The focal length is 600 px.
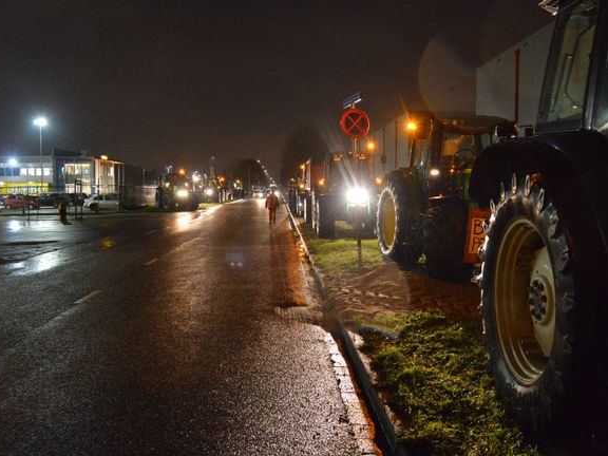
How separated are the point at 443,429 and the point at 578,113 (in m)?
2.21

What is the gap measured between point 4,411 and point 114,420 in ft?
3.09

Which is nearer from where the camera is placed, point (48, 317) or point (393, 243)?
point (48, 317)

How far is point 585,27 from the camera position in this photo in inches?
156

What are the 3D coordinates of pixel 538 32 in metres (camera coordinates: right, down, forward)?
(3.69, -3.08, 9.51)

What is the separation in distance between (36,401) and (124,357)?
1346mm

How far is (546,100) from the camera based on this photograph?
4.39 m

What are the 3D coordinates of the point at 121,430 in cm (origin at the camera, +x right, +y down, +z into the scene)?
(-128, 142, 418)

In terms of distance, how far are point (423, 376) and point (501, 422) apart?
117 cm

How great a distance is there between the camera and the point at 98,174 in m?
75.9

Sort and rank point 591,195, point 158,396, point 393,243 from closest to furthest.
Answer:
point 591,195
point 158,396
point 393,243

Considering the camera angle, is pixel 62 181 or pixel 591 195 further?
pixel 62 181

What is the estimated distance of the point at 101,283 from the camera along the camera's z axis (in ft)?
36.5

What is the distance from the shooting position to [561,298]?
3132mm

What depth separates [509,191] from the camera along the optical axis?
3958 mm

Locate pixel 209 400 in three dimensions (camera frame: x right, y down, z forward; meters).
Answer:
(-0.76, 1.39, 4.80)

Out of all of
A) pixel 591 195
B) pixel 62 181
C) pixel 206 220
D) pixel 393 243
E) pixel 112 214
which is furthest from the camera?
pixel 62 181

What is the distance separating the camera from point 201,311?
8460mm

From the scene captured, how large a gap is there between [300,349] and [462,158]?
520 cm

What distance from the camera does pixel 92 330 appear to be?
287 inches

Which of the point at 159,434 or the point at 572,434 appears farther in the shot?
the point at 159,434

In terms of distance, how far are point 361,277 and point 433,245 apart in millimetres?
2016

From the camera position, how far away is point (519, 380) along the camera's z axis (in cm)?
376
